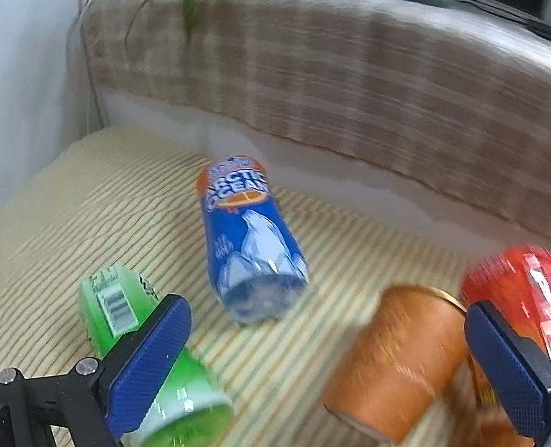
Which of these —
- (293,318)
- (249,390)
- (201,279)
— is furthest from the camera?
(201,279)

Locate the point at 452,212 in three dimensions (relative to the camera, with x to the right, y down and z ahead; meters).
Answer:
(0.152, -0.008, 0.255)

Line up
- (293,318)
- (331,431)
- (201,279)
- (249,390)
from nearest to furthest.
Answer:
(331,431) → (249,390) → (293,318) → (201,279)

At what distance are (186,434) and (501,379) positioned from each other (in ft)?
0.485

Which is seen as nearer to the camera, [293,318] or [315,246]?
[293,318]

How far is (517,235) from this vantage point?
22.8 cm

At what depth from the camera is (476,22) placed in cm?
20.0

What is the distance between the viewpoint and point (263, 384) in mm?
205

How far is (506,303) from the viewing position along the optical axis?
0.163 m

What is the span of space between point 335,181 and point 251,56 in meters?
0.140

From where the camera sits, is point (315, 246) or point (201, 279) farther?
point (315, 246)

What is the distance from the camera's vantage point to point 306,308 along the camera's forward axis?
247 millimetres

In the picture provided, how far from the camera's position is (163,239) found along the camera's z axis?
0.293 meters

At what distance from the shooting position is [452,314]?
0.539 feet

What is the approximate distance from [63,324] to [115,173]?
0.196 meters

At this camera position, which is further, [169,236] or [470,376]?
[169,236]

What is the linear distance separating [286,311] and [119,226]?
186 mm

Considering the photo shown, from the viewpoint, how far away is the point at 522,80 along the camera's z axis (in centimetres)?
15.6

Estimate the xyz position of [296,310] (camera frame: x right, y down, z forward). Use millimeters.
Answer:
(15, 66, 246)

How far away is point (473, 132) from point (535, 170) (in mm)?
58

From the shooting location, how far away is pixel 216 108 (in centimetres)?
32.5

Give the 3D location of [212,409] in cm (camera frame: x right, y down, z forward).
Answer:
(-3.4, 9.3, 14.6)
